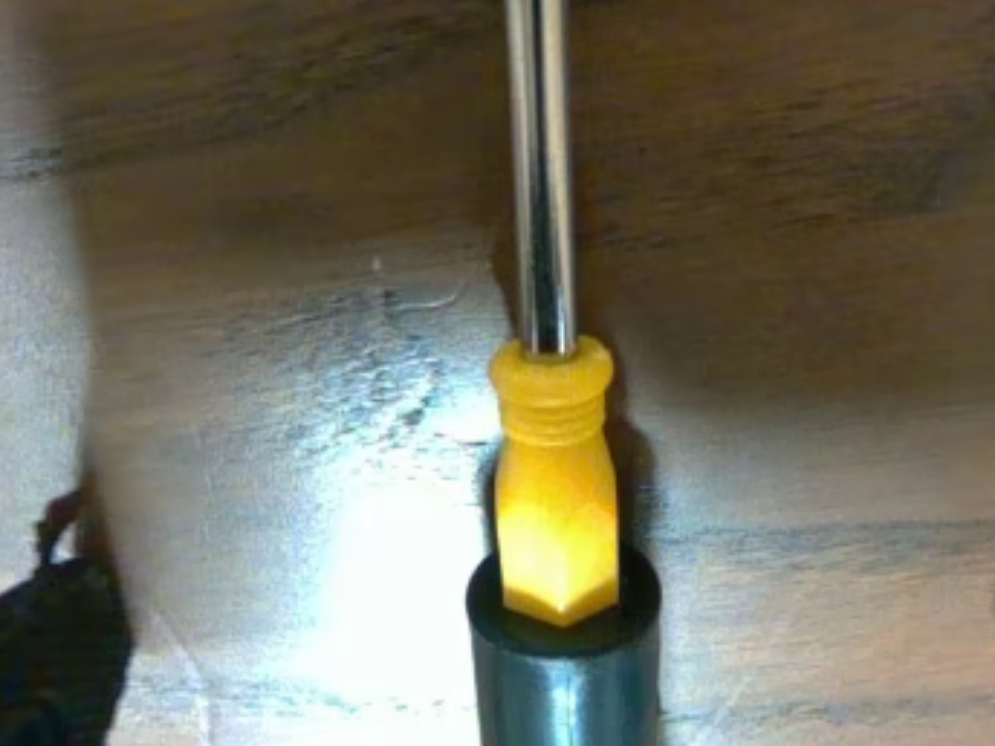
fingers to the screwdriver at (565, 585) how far 1.7 cm
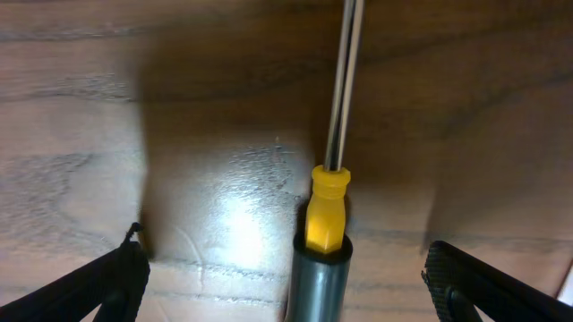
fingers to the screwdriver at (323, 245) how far 2.0 cm
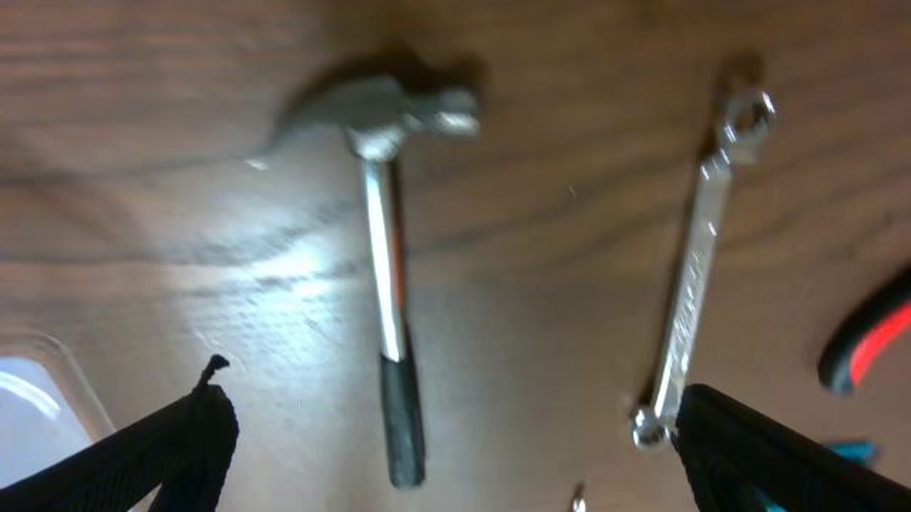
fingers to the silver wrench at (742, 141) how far 13.3 cm
